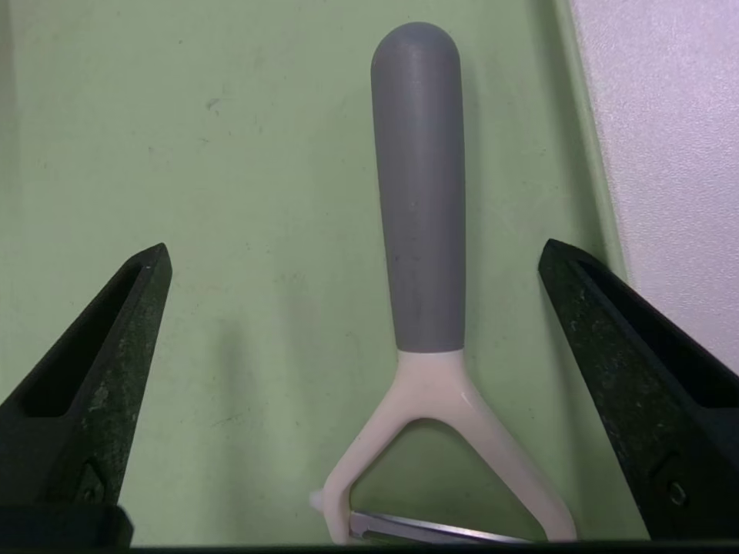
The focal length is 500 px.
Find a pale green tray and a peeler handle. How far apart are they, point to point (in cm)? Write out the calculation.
Pale green tray: at (158, 121), depth ≈ 18.5 cm
Peeler handle: at (418, 124), depth ≈ 11.9 cm
Gap in the image plane ≈ 8.6 cm
Depth gap = 18.5 - 11.9 = 6.6 cm
Distance = sqrt(gap in the image plane^2 + depth gap^2) = sqrt(8.6^2 + 6.6^2) = 10.8 cm
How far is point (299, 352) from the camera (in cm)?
15.7
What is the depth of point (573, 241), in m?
0.12
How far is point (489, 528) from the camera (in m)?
0.13
